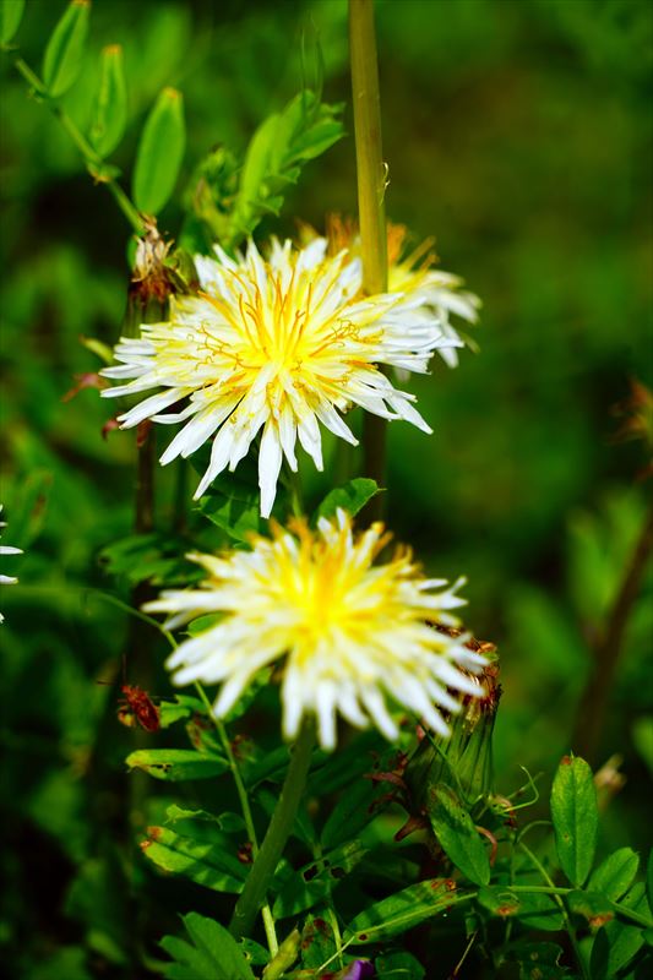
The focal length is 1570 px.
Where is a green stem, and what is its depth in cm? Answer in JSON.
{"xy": [246, 812], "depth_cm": 19.0}
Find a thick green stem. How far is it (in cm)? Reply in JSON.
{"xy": [273, 837], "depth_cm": 17.5}
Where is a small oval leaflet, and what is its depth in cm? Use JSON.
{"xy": [159, 153], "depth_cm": 23.0}
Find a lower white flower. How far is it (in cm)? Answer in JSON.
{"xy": [325, 629], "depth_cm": 16.6}
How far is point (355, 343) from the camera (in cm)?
19.7
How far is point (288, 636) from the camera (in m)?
0.164
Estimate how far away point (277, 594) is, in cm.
16.9
